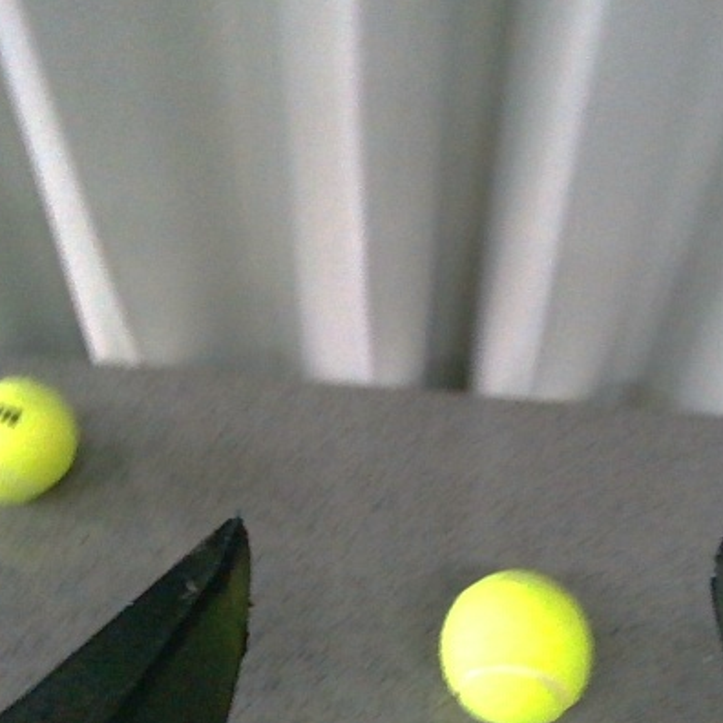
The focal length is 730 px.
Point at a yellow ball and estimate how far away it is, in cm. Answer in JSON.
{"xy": [519, 650], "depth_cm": 30.0}
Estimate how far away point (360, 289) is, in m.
0.452
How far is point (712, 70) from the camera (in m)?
0.383
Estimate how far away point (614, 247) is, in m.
0.440
